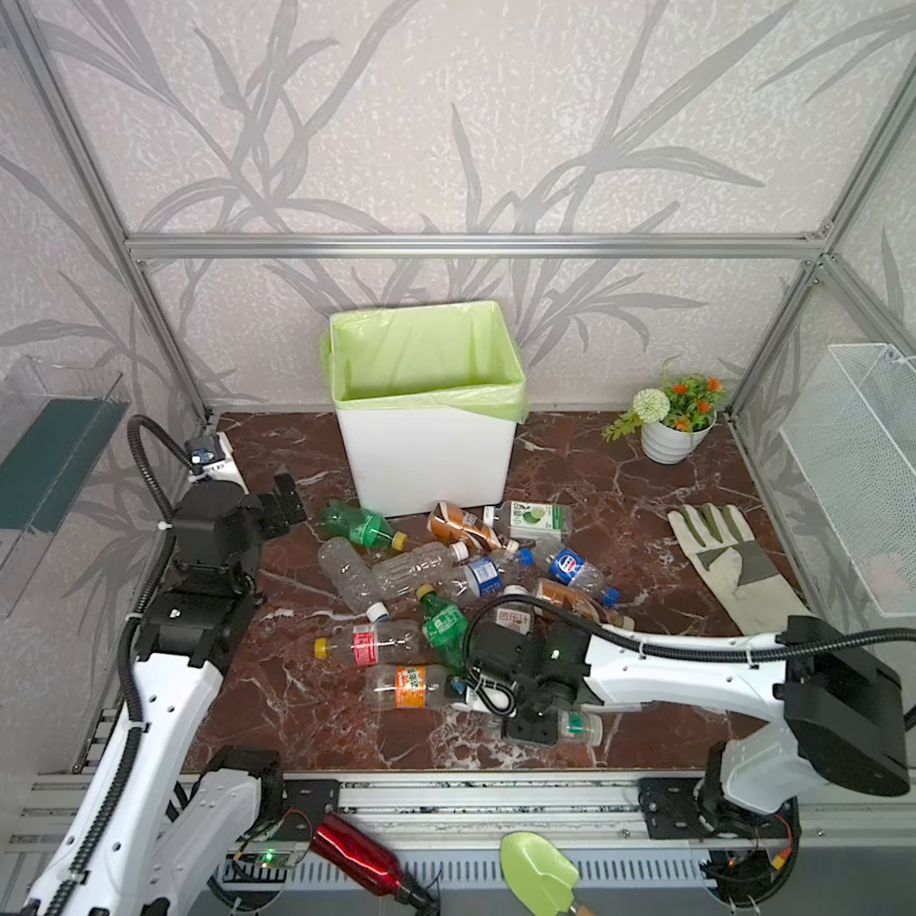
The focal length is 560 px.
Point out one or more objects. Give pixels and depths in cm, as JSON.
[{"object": "red metal bottle", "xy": [337, 838], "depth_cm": 70.3}, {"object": "green plastic trowel", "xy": [543, 880], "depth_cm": 70.0}, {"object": "white pot with flowers", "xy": [669, 419], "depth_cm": 104.6}]
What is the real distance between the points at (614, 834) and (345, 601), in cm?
49.9
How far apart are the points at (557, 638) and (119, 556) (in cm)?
78.7
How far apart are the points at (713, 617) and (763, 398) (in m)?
0.529
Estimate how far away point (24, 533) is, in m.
0.599
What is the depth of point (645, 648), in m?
0.534
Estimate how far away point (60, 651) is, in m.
0.835
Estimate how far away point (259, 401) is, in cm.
127.0
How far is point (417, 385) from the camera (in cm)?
108.0
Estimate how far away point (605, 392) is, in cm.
126.5
